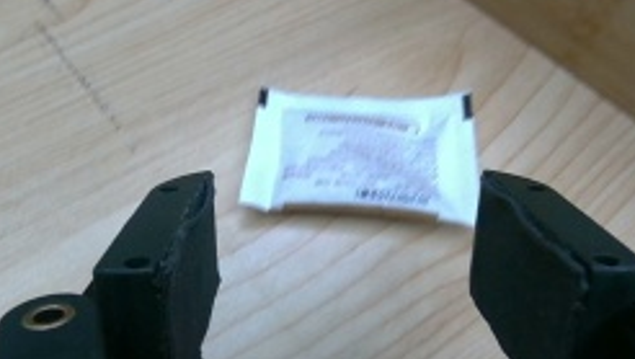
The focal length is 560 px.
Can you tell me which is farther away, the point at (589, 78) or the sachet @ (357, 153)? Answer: point at (589, 78)
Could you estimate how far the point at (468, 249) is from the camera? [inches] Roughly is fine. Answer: 6
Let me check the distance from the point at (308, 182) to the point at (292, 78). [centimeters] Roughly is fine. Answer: 5
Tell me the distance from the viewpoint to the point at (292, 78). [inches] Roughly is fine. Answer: 8
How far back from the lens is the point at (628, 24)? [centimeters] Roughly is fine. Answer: 18
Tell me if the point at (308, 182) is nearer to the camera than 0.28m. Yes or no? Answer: Yes
